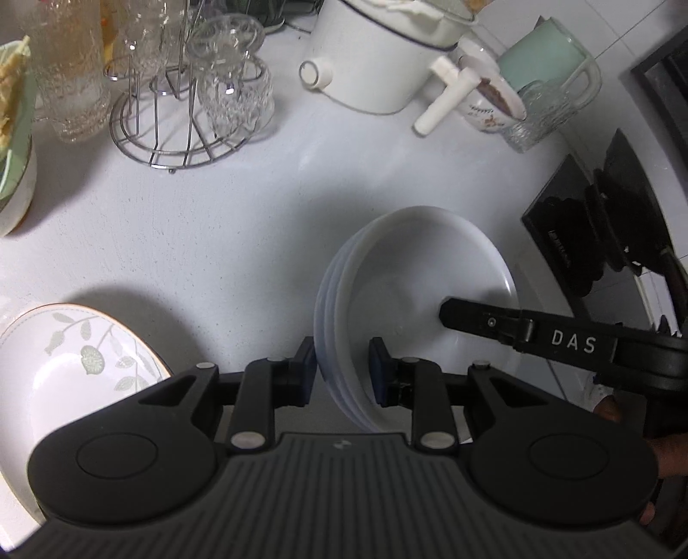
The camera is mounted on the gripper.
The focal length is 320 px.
**Question:** Depth to the white counter at pixel column 241, row 224, please. In inches, please. Answer "none" if you can't see it.
**Answer:** 10.8 inches

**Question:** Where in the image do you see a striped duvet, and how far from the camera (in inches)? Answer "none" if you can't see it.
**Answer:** none

